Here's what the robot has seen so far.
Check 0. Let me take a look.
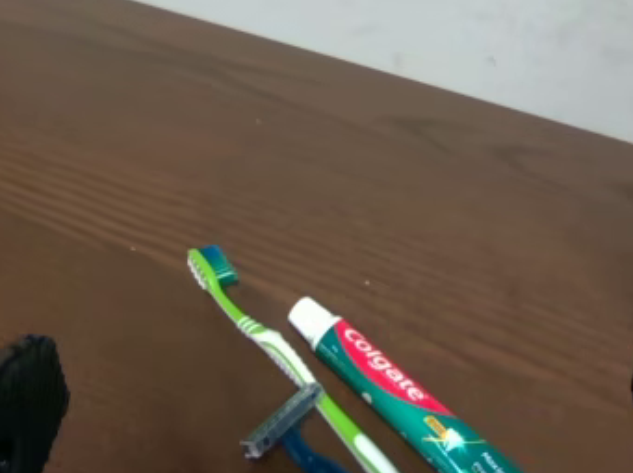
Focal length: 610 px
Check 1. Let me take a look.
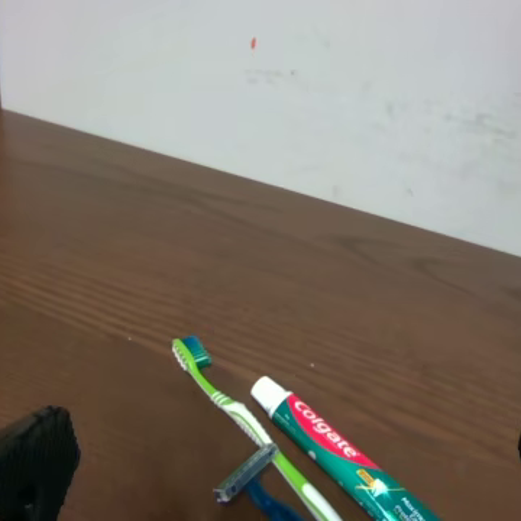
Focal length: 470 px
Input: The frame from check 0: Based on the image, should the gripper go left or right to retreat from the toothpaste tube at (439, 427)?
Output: left
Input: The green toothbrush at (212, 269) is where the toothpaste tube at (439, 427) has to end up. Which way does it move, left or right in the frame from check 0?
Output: left
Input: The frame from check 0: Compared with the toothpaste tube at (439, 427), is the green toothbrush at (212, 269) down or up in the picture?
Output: up
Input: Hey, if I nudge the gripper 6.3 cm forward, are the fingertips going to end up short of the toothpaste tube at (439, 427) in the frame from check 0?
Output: yes
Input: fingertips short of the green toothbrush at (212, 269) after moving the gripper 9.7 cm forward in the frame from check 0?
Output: yes
